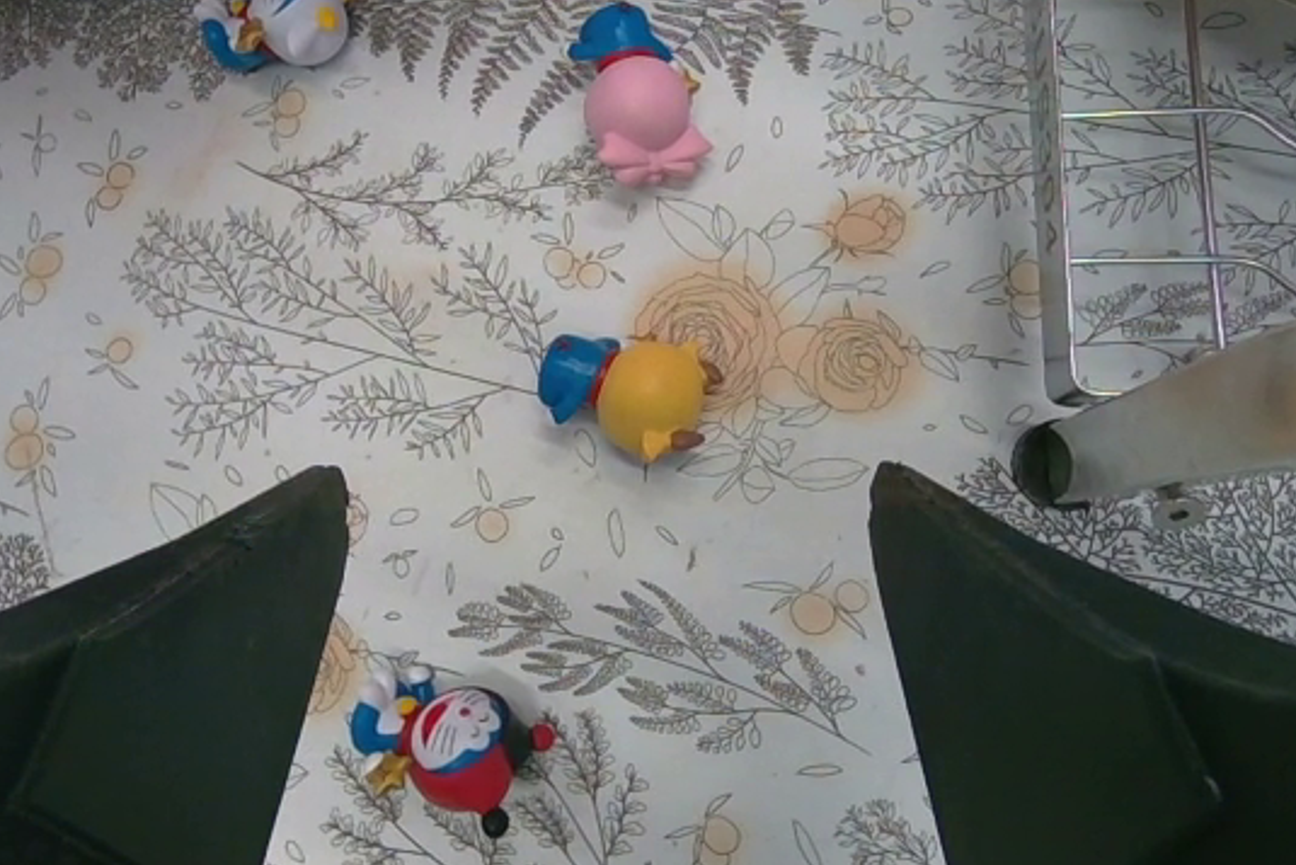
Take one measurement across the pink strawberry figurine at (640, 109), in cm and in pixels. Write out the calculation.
Physical size ≈ 5.2 cm
Edge pixels: (607, 5), (663, 178)
Size in the image = √((663 − 607)² + (178 − 5)²) = 182 px
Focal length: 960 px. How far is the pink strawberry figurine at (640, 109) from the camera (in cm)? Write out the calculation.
Distance = focal length × physical size ÷ size in the image = 960 × 5.2 ÷ 182 = 27.4 cm
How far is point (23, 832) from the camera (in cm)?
6.8
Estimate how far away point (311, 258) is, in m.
0.289
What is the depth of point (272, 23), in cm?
27.7
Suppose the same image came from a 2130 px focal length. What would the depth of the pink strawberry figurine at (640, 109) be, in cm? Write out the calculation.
Distance = focal length × physical size ÷ size in the image = 2130 × 5.2 ÷ 182 = 60.9 cm
